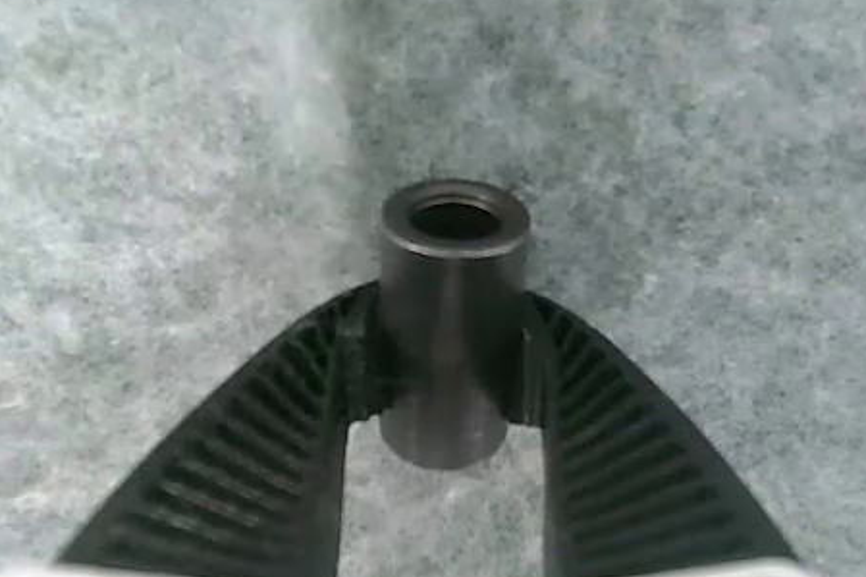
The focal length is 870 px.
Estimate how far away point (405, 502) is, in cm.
14.0
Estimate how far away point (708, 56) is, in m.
0.121
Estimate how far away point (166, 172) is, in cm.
12.8
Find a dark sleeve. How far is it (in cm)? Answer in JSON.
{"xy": [452, 290], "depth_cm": 10.6}
